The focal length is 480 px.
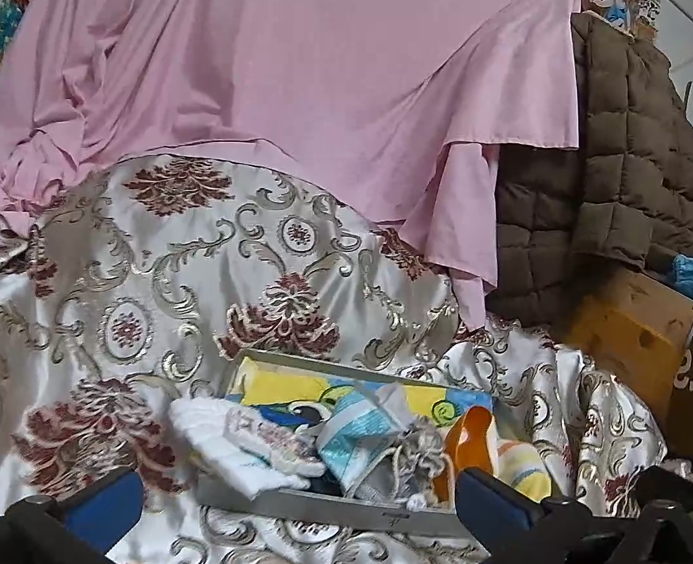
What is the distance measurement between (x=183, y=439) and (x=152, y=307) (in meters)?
0.227

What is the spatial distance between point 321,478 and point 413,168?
0.787 m

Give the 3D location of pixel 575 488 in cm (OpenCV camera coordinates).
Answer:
(25.3, 21.0, 44.7)

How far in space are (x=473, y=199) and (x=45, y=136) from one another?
822mm

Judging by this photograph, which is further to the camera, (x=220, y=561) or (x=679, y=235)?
(x=679, y=235)

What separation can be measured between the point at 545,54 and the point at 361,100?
0.425 m

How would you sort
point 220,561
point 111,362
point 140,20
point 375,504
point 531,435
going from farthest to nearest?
point 140,20, point 531,435, point 111,362, point 375,504, point 220,561

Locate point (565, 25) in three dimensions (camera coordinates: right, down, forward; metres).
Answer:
(0.436, -0.519, 0.794)

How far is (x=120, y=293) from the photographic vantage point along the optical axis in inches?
20.72

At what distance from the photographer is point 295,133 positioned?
1.021 meters

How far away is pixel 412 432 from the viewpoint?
0.398m

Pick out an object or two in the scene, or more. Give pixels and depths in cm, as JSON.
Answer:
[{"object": "white sock", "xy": [228, 446], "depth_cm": 35.6}]

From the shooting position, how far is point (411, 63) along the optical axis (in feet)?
3.452

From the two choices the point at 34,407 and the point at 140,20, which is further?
the point at 140,20

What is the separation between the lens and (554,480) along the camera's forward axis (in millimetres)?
443

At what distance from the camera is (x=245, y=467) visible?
1.109 ft

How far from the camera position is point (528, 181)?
2.813ft

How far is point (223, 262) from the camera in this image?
62.0 centimetres
